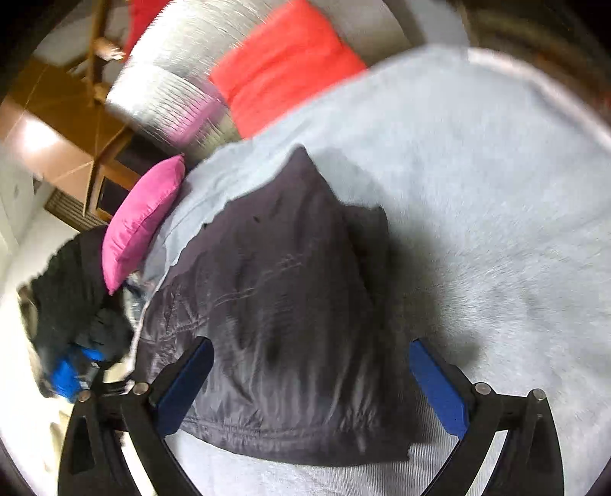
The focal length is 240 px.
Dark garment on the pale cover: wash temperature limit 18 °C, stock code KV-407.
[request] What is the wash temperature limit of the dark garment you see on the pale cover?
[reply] The dark garment's wash temperature limit is 18 °C.
[request] How far from the camera would you say the blanket at (477, 190) is, in inches?
[reply] 6.0
[request] In this picture, how far from the camera is the pink pillow at (141, 221), in inches?
[reply] 17.5
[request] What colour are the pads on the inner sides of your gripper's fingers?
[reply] Blue
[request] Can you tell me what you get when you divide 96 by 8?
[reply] It's 12.
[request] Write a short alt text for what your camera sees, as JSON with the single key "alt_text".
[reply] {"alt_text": "A robot gripper above a dark bunched-up garment on a pale grey-blue cover, with colourful cushions behind it."}
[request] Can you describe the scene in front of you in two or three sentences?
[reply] A dark, padded-looking garment or piece of fabric lies bunched up on a large pale grey-blue cover, with my gripper's two fingers reaching in from the bottom of the view. Beyond it are pink, red and shiny silver cushions, along with some brown wooden furniture. Another pile of dark fabric with a bit of bright blue is at the left.
